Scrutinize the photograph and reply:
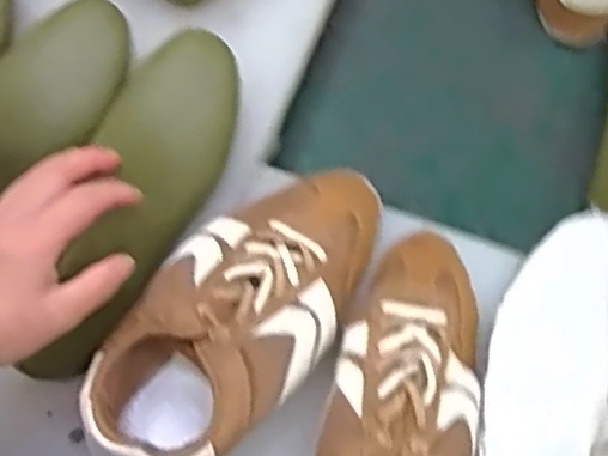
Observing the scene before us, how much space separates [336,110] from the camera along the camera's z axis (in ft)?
2.074

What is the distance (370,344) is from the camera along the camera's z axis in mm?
453

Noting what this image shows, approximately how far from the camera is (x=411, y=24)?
653mm

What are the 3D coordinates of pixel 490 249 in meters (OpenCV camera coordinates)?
(0.131, 0.015, 0.529)

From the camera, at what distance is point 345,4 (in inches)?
25.55

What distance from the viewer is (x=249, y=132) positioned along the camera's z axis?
56.8 cm

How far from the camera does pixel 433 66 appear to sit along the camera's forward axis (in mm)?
646

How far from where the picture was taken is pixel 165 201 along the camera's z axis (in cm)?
52.1

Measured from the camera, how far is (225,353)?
441 mm

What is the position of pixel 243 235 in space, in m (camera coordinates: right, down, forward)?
(-0.038, 0.005, 0.490)

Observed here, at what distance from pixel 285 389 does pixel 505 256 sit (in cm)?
18.6

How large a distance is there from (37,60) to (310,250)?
0.233 meters

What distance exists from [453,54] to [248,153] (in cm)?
21.1

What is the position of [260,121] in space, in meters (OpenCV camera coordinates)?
(-0.032, -0.080, 0.576)

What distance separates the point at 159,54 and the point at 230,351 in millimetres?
223

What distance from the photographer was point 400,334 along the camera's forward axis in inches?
17.85

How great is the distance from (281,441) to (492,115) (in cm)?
32.4
